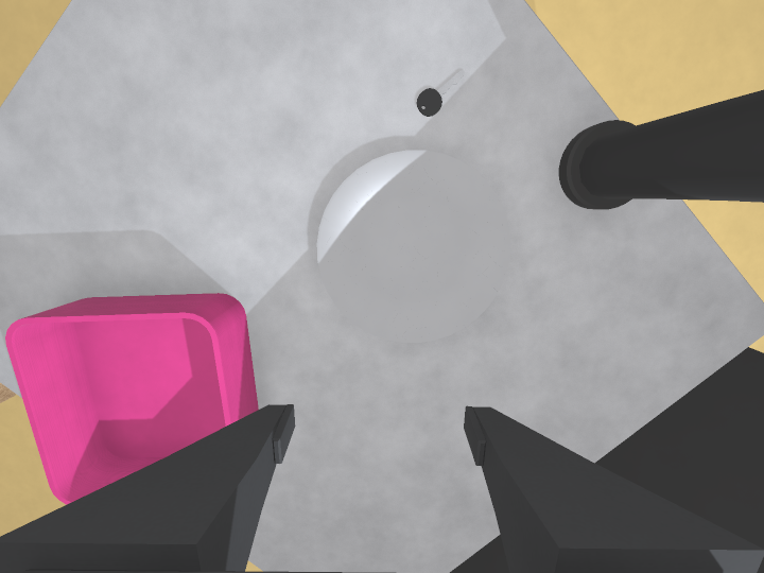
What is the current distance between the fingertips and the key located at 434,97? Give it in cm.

about 35.9cm

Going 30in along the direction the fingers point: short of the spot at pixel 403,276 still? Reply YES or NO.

NO

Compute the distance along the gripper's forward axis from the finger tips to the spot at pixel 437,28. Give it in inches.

about 12.8in

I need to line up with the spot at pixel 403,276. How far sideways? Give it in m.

right: 0.026m

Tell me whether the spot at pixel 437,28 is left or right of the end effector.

right

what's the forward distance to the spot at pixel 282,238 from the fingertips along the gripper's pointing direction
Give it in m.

about 0.316m

